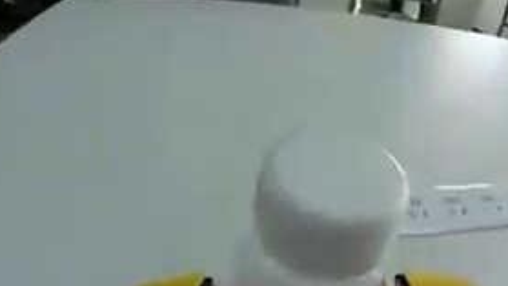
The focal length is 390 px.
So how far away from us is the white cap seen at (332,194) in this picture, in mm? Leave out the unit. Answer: 72
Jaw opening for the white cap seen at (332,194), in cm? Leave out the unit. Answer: 3.0
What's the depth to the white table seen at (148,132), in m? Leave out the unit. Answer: 0.363
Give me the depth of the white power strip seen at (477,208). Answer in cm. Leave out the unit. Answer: 33.1
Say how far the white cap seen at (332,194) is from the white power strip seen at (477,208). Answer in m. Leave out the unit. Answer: 0.313
